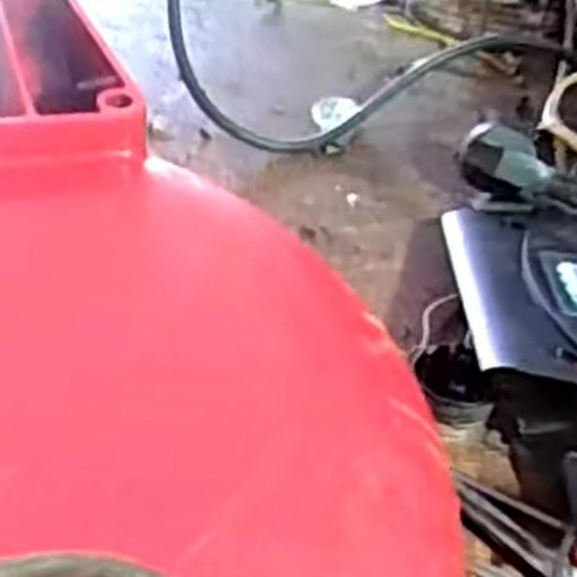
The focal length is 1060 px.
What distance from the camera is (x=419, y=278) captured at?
19.43 inches

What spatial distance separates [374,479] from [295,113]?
329 mm

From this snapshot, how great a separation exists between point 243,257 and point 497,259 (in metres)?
0.138

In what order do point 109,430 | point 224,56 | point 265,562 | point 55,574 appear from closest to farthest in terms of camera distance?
1. point 55,574
2. point 265,562
3. point 109,430
4. point 224,56

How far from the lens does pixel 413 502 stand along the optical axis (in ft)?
1.009

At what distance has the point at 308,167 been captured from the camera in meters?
0.555

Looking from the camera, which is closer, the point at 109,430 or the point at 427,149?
the point at 109,430

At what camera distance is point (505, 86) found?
64.1cm

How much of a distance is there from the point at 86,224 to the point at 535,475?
192mm

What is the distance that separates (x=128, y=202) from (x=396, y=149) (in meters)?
0.224

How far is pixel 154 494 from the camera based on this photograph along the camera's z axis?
0.936 ft

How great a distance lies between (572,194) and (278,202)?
139 millimetres

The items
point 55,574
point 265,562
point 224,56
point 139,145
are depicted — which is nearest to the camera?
point 55,574

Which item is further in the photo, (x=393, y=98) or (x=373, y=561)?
(x=393, y=98)

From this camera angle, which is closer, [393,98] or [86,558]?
[86,558]

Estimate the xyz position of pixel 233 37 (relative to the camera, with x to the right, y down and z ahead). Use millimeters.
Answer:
(-34, -148, 663)

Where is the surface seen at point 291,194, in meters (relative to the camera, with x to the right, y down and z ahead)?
(0.000, -0.045, 0.534)

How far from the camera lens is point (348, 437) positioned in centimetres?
31.1

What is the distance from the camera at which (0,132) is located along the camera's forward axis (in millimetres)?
390

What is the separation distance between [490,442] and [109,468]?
7.22 inches

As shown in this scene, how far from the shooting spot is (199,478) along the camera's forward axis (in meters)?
0.291

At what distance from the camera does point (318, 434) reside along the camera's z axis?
31.0 centimetres

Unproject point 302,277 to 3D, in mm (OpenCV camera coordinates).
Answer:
(4, -3, 370)
